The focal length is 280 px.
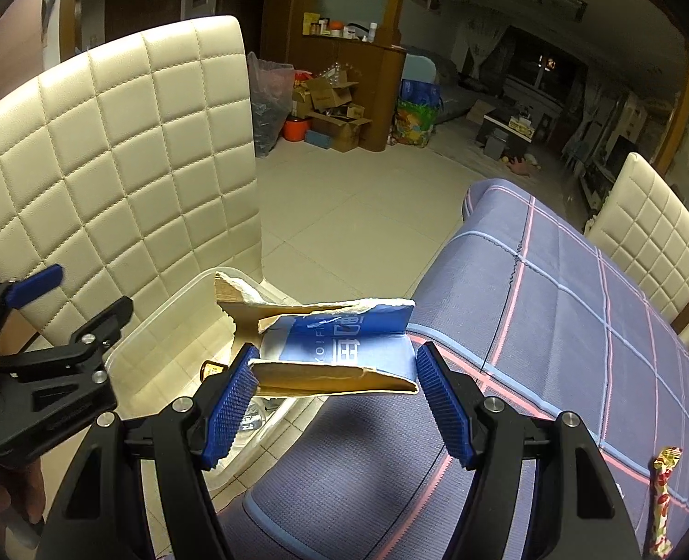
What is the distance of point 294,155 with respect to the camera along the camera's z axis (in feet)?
6.197

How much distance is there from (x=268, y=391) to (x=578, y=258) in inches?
17.13

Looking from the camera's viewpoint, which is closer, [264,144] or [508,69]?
[264,144]

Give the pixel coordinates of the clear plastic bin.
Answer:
[168, 307]

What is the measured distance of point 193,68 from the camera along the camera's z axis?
0.224 m

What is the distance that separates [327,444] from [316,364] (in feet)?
0.276

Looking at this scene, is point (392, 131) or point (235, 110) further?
point (392, 131)

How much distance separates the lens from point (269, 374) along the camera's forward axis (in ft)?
0.343

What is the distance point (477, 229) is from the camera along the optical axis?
0.308 metres

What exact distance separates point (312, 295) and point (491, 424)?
110.4 cm

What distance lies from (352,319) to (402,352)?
0.095 feet

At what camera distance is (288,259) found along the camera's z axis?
1.257 meters

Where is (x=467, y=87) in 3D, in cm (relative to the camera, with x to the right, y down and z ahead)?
(224.8, -348.3, 395.5)

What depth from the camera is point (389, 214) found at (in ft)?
5.155

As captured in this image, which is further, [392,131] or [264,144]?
[392,131]

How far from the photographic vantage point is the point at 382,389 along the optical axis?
110 mm

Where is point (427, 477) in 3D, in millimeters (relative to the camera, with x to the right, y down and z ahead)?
(51, 119, 137)

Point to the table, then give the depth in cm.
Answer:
(546, 307), 24.0 cm

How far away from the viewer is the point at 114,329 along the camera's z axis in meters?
0.113

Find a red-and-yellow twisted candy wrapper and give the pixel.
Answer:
(662, 491)
